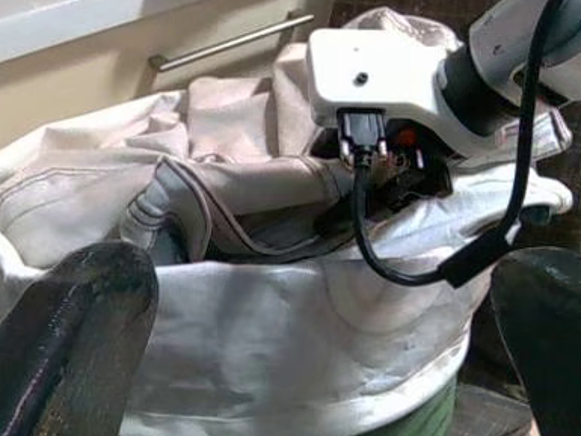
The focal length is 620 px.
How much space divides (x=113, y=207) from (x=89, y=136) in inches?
7.01

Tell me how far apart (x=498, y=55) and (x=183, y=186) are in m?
0.163

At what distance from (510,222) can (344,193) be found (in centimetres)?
9.6

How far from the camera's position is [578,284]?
0.267ft

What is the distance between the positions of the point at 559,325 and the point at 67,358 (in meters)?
0.062

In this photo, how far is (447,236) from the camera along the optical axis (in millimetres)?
385

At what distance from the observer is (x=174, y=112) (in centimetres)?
56.3

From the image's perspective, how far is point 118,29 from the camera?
0.579 meters

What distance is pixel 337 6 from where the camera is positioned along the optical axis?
0.689 m

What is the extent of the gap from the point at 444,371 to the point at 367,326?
0.101 m

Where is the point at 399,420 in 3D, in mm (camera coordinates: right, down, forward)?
(71, 133, 404)

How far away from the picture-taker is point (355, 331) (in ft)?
1.132

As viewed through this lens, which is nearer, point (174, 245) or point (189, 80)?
point (174, 245)

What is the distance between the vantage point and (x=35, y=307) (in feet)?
0.235

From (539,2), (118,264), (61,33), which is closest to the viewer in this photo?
(118,264)

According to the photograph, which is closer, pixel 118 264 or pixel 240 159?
pixel 118 264

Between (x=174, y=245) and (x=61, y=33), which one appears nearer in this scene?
(x=174, y=245)

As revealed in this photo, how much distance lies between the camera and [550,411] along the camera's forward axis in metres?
0.086

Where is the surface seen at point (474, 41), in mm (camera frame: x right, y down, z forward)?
(85, -82, 286)

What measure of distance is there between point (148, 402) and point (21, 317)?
0.273 m

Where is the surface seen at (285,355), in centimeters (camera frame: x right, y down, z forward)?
(-0.3, 7.5, 33.1)

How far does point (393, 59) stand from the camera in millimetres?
293

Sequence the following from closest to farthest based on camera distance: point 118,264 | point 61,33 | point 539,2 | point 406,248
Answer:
point 118,264, point 539,2, point 406,248, point 61,33
